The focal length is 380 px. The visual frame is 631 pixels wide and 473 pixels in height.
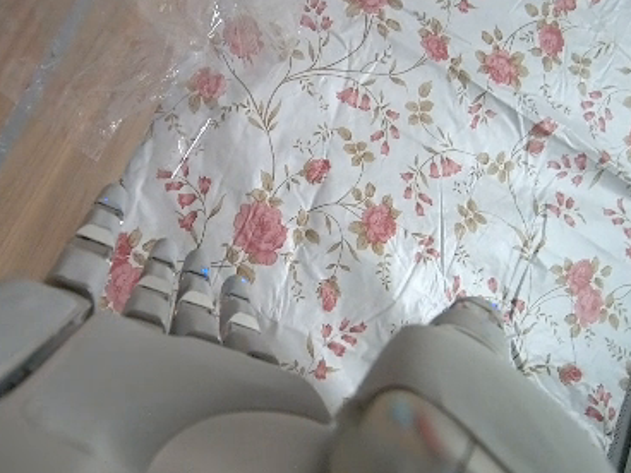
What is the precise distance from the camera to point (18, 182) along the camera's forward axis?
230 millimetres

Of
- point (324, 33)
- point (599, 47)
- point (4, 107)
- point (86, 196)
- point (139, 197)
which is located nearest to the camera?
point (4, 107)

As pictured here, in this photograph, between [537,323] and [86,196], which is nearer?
[86,196]

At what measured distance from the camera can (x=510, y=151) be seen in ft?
2.33

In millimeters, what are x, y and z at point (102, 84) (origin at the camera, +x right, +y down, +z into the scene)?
(-178, -117, 294)

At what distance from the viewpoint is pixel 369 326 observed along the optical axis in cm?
58.3

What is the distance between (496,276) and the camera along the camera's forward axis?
26.32 inches

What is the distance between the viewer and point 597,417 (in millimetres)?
718

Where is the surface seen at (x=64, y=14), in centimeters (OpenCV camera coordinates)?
(-15.1, -12.4, 20.8)

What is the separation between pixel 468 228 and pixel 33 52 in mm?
615

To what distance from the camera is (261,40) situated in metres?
0.58

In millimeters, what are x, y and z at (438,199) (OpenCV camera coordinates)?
(184, -52, 650)

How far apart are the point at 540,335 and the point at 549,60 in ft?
1.38

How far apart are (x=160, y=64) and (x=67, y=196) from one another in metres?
0.18

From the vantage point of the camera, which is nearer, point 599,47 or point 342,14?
point 342,14

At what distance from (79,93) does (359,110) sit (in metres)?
0.44

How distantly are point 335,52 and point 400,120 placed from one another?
0.469ft

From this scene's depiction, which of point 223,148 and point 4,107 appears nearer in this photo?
point 4,107

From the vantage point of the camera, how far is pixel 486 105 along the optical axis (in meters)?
0.70

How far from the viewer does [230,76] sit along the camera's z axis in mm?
555

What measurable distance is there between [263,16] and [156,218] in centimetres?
32.7

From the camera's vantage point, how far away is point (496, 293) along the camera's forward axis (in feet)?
2.19

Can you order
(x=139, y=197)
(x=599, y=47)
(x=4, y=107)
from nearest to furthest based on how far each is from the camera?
1. (x=4, y=107)
2. (x=139, y=197)
3. (x=599, y=47)
